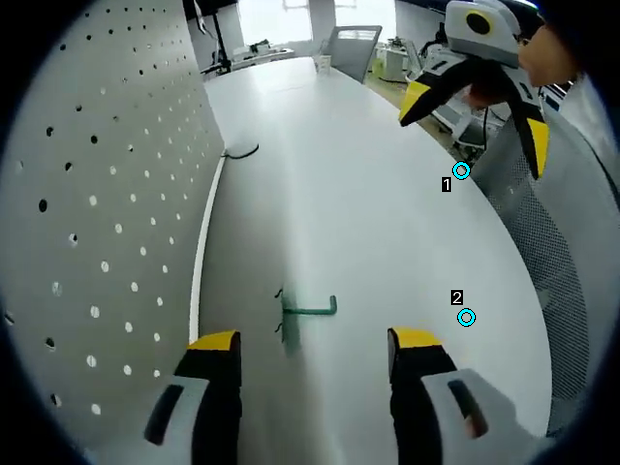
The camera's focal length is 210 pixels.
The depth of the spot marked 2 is 130 mm.
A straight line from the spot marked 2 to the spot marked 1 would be 218 mm long.
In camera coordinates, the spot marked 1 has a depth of 235 mm.
